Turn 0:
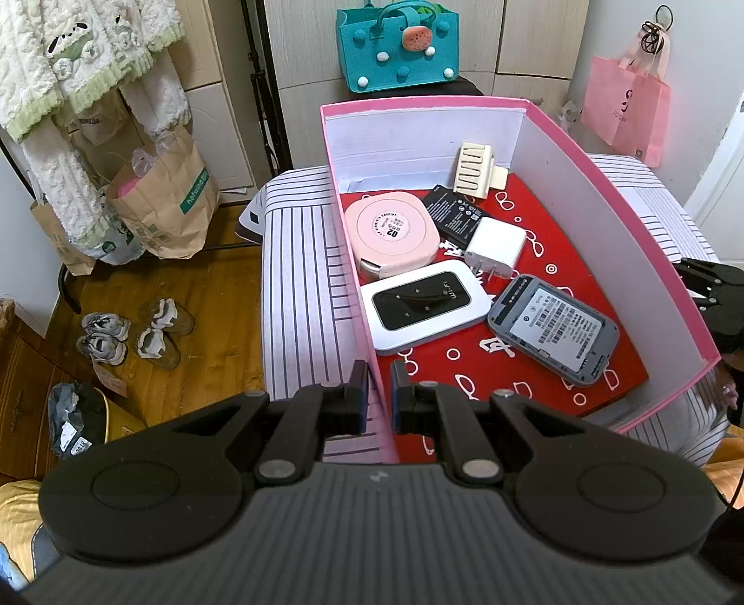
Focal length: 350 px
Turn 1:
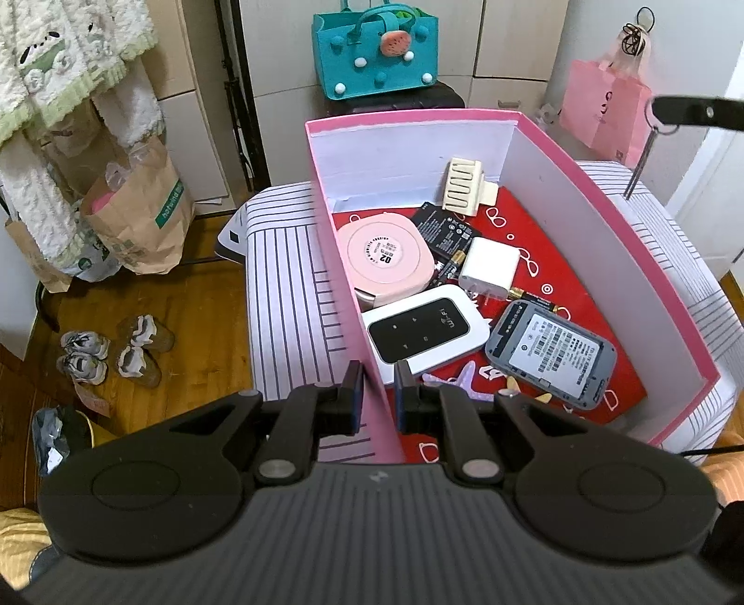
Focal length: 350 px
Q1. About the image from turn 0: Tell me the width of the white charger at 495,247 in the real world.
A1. around 1.7 inches

